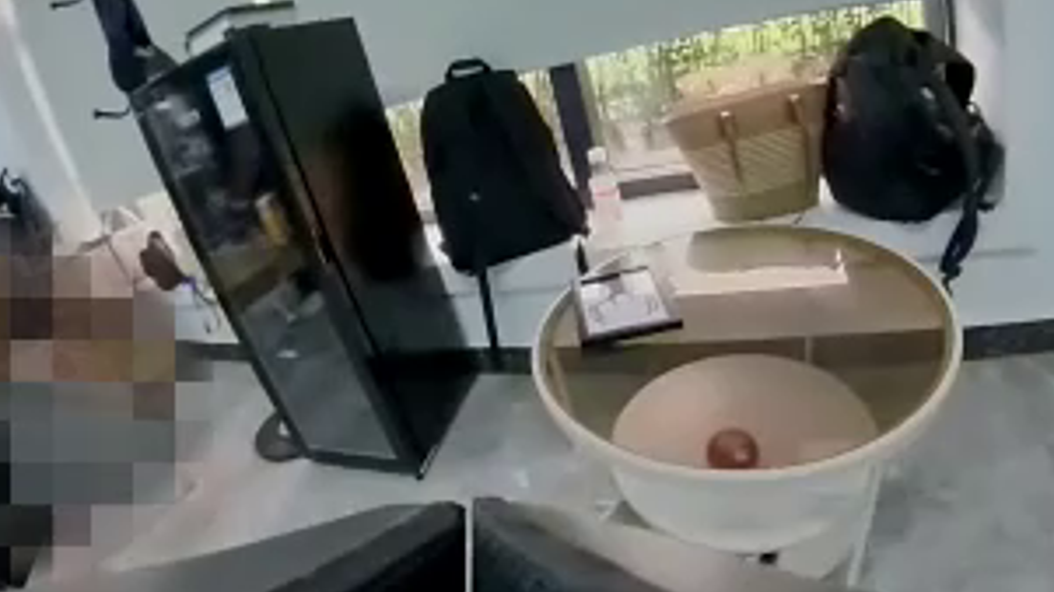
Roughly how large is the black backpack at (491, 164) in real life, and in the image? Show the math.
True size: about 53.0 cm
Edges: (457, 65), (523, 254)
Size in the image = sqrt((523 - 457)^2 + (254 - 65)^2) = 200 px
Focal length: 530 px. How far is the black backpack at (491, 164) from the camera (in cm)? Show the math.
Distance = focal length * true size / size in the image = 530 * 53.0 / 200 = 140.4 cm
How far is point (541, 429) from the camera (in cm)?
135.5
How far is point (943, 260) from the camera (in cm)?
91.3
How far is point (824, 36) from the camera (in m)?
1.201
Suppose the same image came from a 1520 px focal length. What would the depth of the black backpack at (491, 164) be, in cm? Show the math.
Distance = focal length * true size / size in the image = 1520 * 53.0 / 200 = 402.8 cm
